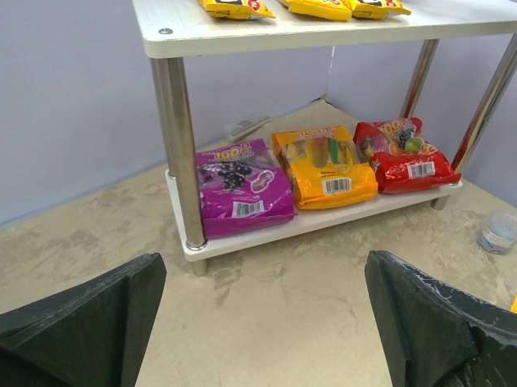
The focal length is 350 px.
Relative to where the top board @ <183, 33> is, is the yellow packet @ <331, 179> closer to the lens or farther from it? farther
The top board @ <183, 33> won't move. To reach it, does the yellow packet go up or down in the image? up
Relative to the yellow packet, is the top board @ <183, 33> on the left or the right in the image? left
